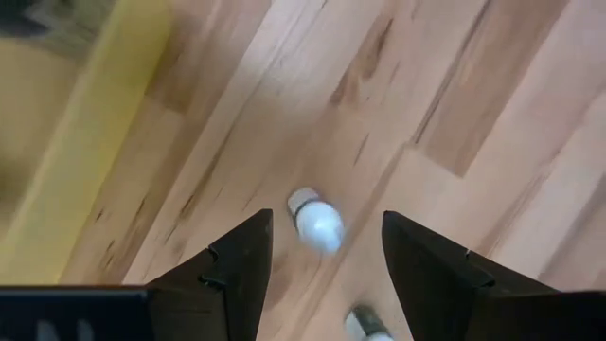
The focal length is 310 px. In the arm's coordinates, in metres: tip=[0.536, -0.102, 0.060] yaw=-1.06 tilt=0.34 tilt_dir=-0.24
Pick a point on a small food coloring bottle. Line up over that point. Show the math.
Small food coloring bottle: pixel (315, 221)
Spot straight below the gripper: (329, 222)
Gap right in the picture ≈ -0.004 m
Gap up in the picture ≈ 0.000 m
Picture right, in the arm's axes = (cos(yaw), sin(yaw)) = (cos(-1.06), sin(-1.06)) = (0.489, -0.872)
Picture up, in the arm's axes = (-sin(yaw), cos(yaw)) = (0.872, 0.489)
Move = gap right × picture right + gap up × picture up = -0.004 × (0.489, -0.872) + 0.000 × (0.872, 0.489) = (-0.002, 0.003) m
New position = tip + move = (0.536, -0.102) + (-0.002, 0.003) = (0.534, -0.099) m
Length of the move = √((-0.002)² + 0.003²) = 0.004 m
Already lined up (within 0.02 m)? 0.004 < 0.02, so yes
